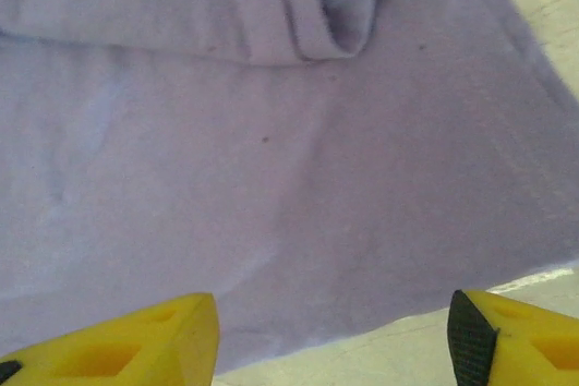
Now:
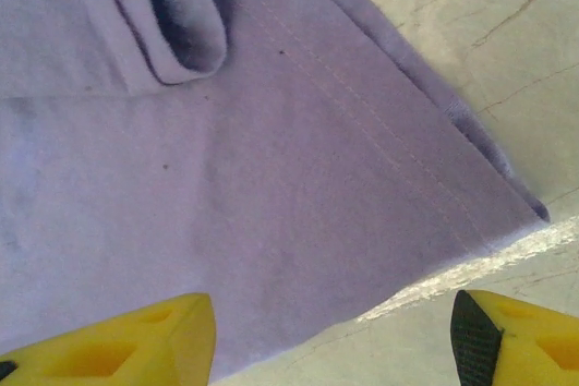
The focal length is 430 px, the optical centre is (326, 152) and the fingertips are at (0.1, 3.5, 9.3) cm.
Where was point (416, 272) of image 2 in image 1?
[514, 273]
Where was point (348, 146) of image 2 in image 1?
[468, 145]
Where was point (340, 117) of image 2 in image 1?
[467, 116]
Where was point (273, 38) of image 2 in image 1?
[417, 33]
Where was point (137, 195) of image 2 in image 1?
[223, 164]
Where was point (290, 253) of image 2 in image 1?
[377, 242]
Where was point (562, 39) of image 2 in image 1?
out of view
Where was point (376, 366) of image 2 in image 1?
[434, 364]
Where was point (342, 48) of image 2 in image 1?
[486, 54]
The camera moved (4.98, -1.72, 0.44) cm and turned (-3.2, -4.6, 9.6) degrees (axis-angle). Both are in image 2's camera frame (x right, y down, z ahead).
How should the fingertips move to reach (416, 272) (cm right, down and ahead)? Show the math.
Same point in image 1: (514, 273)
Lens distortion: small
Corrected for the turn = (514, 273) rotated by (3.2, 4.6, -9.6) degrees = (570, 215)
Parallax in x = 570 - 416 = 154 px
Pixels from centre = 570 - 326 = 244 px
Depth = (focal length * move right - pixels from centre * move ahead) / parallax = (430 * 4.98 - 244 * 0.44) / 154 = (2141.4 - 107.36) / 154 = 2034.04 / 154 = 13.2 cm
Right of the camera = (x - centre x) * depth / focal length = (416 - 326) * 13.2 / 430 = 2.8 cm
Down from the camera = (y - centre y) * depth / focal length = (272 - 152) * 13.2 / 430 = 3.7 cm
From the fingertips = (right, down, depth) - fingertips = (2.8, 3.7, 13.2) - (0.1, 3.5, 9.3) = (2.7, 0.2, 3.9) cm
If I closed now, would that point be between the fingertips? no
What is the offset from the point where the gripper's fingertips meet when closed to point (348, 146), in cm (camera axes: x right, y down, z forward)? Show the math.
Same point in image 1: (468, 145)
Lens distortion: small
Corrected for the turn = (468, 145) rotated by (3.2, 4.6, -9.6) degrees = (503, 93)
Parallax in x = 503 - 348 = 155 px
Pixels from centre = 503 - 326 = 177 px
Depth = (focal length * move right - pixels from centre * move ahead) / parallax = (430 * 4.98 - 177 * 0.44) / 155 = (2141.4 - 77.88) / 155 = 2063.52 / 155 = 13.3 cm
Right of the camera = (x - centre x) * depth / focal length = (348 - 326) * 13.3 / 430 = 0.7 cm
Down from the camera = (y - centre y) * depth / focal length = (146 - 152) * 13.3 / 430 = -0.2 cm
From the fingertips = (right, down, depth) - fingertips = (0.7, -0.2, 13.3) - (0.1, 3.5, 9.3) = (0.6, -3.7, 4.0) cm
If I closed now, would that point be between the fingertips? no
